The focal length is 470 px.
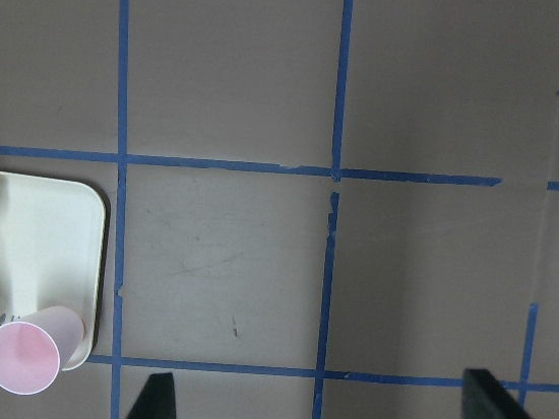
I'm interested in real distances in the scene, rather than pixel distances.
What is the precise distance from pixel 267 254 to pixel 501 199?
27.0 cm

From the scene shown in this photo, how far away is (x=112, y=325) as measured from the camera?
1.809 ft

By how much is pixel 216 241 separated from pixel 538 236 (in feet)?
1.20

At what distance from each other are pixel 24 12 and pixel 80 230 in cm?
24.4

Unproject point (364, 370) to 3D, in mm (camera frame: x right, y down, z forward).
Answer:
(100, 191, 555)

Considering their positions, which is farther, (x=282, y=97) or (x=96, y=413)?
(x=96, y=413)

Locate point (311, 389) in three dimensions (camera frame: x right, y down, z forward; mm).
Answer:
(38, 214, 559)

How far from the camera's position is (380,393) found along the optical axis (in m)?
0.56

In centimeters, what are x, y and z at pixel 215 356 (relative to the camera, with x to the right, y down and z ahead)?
(-7.5, 17.4, 55.5)

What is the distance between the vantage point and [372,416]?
1.844 feet

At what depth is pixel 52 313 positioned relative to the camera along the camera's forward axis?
51.2 centimetres

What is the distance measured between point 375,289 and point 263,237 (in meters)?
0.14

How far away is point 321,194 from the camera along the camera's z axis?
530 millimetres

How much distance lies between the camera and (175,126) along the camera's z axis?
52.2 cm

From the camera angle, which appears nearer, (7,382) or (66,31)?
(7,382)

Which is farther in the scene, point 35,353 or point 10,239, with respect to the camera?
point 10,239

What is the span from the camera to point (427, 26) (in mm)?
506

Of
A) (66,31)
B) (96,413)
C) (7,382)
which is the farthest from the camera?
(96,413)

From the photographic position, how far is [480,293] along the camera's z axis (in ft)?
1.78

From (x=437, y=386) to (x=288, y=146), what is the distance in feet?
1.09

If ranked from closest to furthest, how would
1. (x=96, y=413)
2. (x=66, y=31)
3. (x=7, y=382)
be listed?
(x=7, y=382) → (x=66, y=31) → (x=96, y=413)

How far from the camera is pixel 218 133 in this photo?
0.52m

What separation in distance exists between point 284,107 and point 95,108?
0.684ft
